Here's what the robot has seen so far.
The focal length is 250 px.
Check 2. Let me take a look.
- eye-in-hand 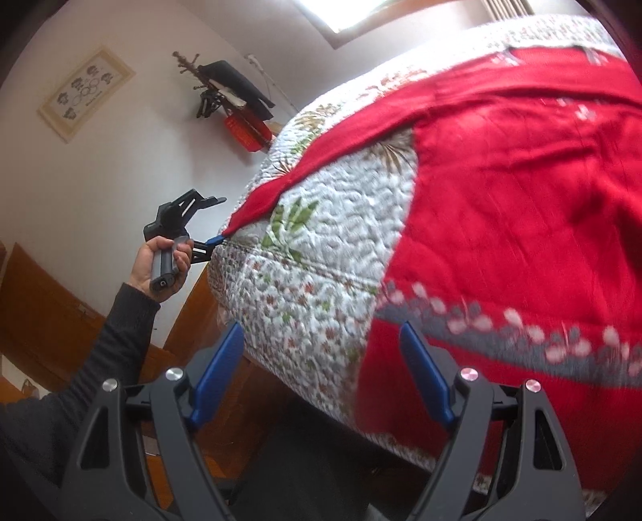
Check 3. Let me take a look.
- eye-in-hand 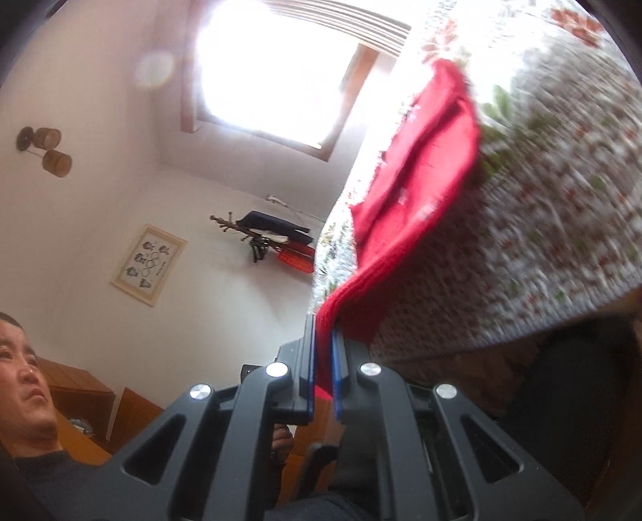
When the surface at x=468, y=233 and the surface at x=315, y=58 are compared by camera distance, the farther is the surface at x=315, y=58.
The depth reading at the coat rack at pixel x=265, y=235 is two thousand five hundred seventy-two millimetres.
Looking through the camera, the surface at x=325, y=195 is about three thousand twenty-eight millimetres away.
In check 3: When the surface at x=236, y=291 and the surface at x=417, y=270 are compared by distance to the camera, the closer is the surface at x=417, y=270.
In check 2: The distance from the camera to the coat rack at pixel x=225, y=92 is one thousand five hundred forty-six millimetres.
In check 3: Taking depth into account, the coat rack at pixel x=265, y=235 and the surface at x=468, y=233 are two thousand four hundred sixty-seven millimetres apart.
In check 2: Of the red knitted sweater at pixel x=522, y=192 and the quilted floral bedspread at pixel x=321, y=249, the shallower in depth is the red knitted sweater.
